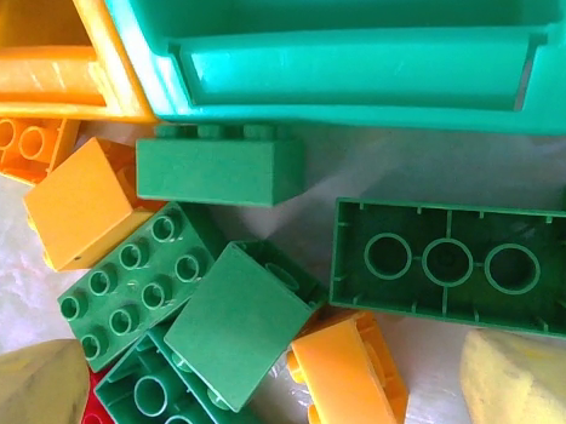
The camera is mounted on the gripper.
(1) To make the green brick at column 256, row 298 bump the green lego at column 501, row 268 by a sideways shove, should the shove go rightward or leftward, as the camera sees it?
Solution: Rightward
(2) If the green lego at column 501, row 268 were pushed to the right in the image, would it end up nearer the photo's centre?
Solution: No
